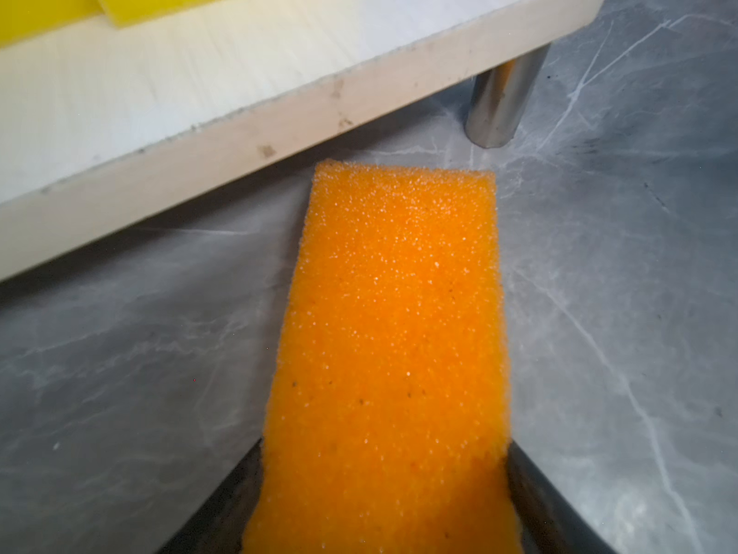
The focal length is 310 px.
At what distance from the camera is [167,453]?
10.4 centimetres

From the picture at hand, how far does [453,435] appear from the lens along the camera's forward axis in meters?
0.08

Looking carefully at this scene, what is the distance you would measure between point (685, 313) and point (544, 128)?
0.10 m

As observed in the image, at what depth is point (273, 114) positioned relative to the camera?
74 mm

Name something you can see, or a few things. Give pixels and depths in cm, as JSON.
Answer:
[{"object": "post", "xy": [504, 96], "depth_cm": 12.4}, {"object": "shelf", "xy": [240, 139], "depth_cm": 7.5}, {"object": "desk", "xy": [671, 336], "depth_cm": 10.7}]

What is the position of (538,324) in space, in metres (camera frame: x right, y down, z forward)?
(0.063, 0.016, 0.112)

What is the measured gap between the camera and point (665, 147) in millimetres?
140

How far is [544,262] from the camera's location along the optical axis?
4.77 inches

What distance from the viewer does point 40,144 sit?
0.07 meters

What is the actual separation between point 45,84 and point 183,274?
2.64 inches

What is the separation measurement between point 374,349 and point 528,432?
0.189 ft

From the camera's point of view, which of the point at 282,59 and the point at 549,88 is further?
the point at 549,88

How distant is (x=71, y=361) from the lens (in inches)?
4.68

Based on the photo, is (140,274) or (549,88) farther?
(549,88)

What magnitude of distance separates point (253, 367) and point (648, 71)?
243 millimetres

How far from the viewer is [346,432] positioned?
0.08 meters

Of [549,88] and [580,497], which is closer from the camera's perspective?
[580,497]

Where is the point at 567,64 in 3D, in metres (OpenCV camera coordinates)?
(0.112, -0.112, 0.167)
